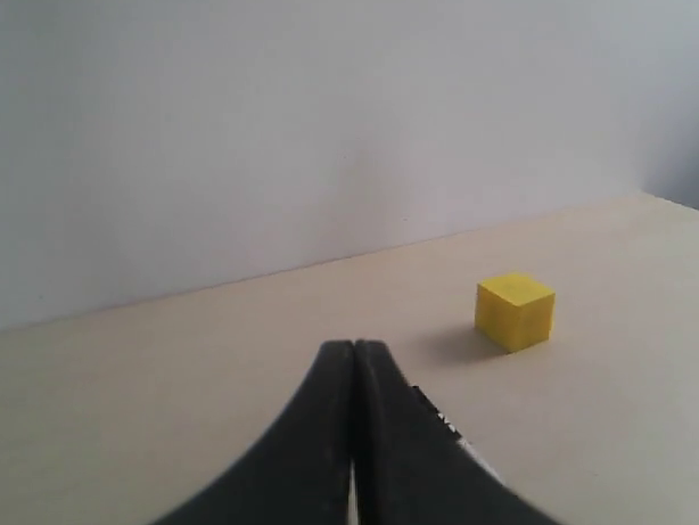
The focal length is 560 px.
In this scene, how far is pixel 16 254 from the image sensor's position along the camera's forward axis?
0.637 metres

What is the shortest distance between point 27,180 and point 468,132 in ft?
1.906

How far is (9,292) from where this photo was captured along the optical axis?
652 millimetres

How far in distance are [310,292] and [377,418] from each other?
66.0 cm

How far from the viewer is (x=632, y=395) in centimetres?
55.5

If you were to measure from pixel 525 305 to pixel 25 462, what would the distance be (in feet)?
1.602

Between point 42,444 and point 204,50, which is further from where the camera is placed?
point 204,50

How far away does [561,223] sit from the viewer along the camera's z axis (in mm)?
955

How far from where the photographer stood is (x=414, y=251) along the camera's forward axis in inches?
33.82

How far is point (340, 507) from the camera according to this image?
0.063 m

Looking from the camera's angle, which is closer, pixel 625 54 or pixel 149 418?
pixel 149 418

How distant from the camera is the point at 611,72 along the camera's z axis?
902 mm

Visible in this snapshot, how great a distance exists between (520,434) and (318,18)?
50.7 centimetres

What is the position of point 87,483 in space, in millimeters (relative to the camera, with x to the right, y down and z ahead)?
(-208, 175, 461)

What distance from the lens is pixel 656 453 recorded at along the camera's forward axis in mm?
488

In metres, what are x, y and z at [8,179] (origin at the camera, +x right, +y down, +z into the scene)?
(-0.362, -0.089, 0.599)

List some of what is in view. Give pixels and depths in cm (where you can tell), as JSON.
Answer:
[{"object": "marker", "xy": [445, 420]}, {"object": "cube", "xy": [516, 313], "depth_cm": 60.4}]
